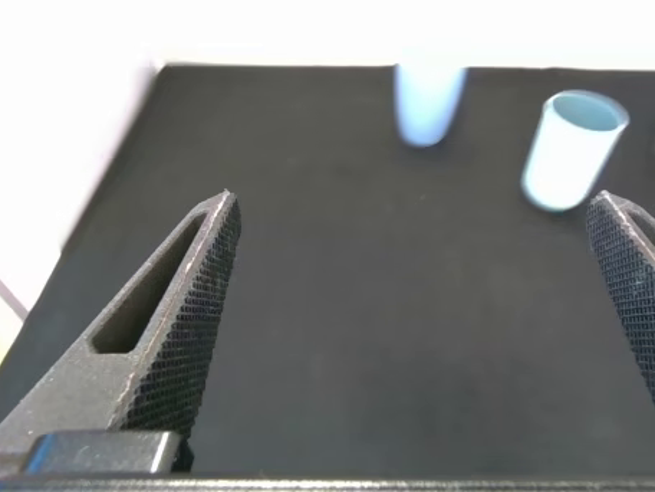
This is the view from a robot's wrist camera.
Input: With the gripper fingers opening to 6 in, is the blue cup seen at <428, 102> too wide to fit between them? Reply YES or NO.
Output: NO.
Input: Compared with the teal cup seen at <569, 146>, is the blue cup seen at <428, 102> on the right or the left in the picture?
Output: Left.
